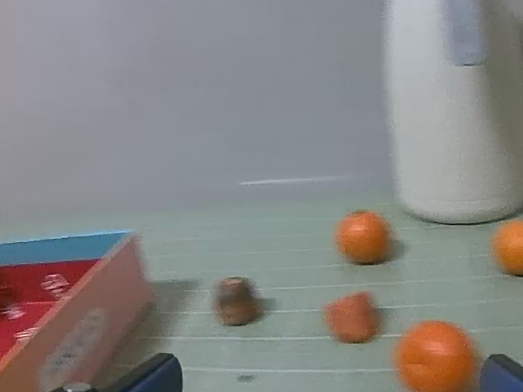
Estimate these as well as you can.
<question>To crop the tall cream jug out of this picture while leaving the brown fruit seen at (235, 303) in, which edge, right or left, should the crop come from?
[A] left
[B] right</question>
<answer>B</answer>
<question>If a robot misplaced the brown fruit seen at (235, 303) onto the tall cream jug's location, which direction in the image fixes it, left or right?
[A] right
[B] left</question>
<answer>B</answer>
<question>Which would be easier to squeeze onto a nearly full shelf, the brown fruit seen at (235, 303) or the tall cream jug?
[A] the tall cream jug
[B] the brown fruit</question>
<answer>B</answer>
